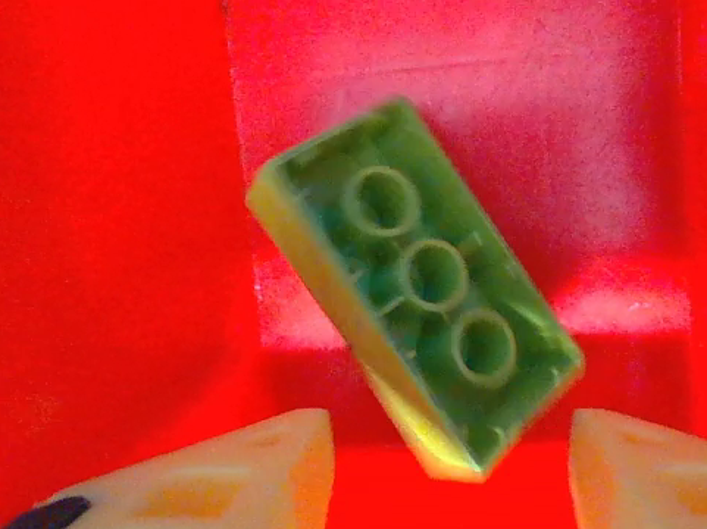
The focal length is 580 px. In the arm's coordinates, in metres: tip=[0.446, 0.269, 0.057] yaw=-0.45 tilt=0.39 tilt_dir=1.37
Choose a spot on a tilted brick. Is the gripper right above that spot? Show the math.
Tilted brick: at (418, 304)
Going straight down, the gripper lands at: (455, 413)
Offset right in the picture ≈ -0.006 m
Offset up in the picture ≈ 0.019 m
Picture right, in the arm's axes = (cos(yaw), sin(yaw)) = (cos(-0.45), sin(-0.45)) = (0.900, -0.435)
Picture up, in the arm's axes = (-sin(yaw), cos(yaw)) = (0.435, 0.900)
Move = offset right · picture right + offset up · picture up = -0.006 · (0.900, -0.435) + 0.019 · (0.435, 0.900) = (0.003, 0.020) m
Target = tip + move = (0.446, 0.269) + (0.003, 0.020) = (0.449, 0.289) m
Length of the move = √(0.003² + 0.020²) = 0.02022 m
Lined up (within 0.02 m)? 0.02022 ≥ 0.02, so no
